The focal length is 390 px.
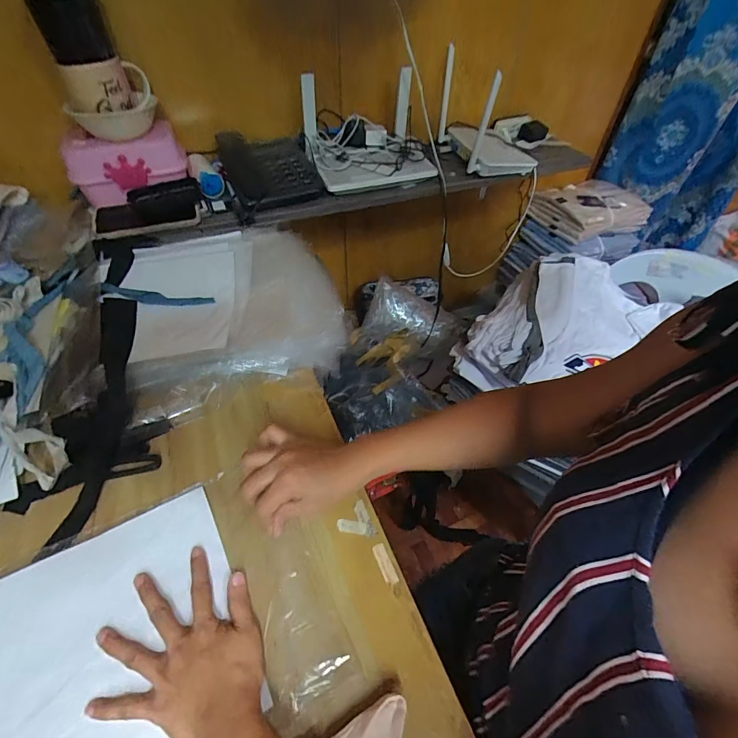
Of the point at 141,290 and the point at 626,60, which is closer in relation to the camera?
the point at 141,290

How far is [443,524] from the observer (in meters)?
1.235

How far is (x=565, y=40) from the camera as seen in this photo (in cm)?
82.8

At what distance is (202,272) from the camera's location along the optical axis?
1.874 ft

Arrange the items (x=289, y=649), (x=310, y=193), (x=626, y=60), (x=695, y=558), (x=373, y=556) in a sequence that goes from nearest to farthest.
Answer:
(x=695, y=558), (x=289, y=649), (x=373, y=556), (x=310, y=193), (x=626, y=60)

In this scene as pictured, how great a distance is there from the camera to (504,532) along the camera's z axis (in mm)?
1202

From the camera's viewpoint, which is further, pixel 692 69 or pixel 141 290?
pixel 692 69

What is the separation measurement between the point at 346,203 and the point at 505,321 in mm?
393

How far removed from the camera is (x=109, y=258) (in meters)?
0.576

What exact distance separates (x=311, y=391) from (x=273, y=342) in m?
0.080

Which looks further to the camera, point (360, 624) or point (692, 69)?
point (692, 69)

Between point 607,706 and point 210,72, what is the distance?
45.35 inches

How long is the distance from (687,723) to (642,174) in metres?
1.499

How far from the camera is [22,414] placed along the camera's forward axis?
0.420 m

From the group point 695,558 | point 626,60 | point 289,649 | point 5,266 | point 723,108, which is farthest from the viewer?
point 723,108

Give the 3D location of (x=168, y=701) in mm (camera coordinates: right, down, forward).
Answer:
(-148, 246, 285)

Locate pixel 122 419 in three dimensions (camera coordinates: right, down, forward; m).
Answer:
(-0.293, 0.060, 0.459)

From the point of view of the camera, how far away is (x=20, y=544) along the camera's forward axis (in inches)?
14.96

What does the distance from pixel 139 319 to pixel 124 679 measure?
39.2 cm

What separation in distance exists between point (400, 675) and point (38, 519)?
38.4cm

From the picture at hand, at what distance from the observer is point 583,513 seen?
0.201m

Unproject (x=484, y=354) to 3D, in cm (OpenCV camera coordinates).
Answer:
(23.2, -2.9, 77.4)

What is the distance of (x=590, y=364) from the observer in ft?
2.597
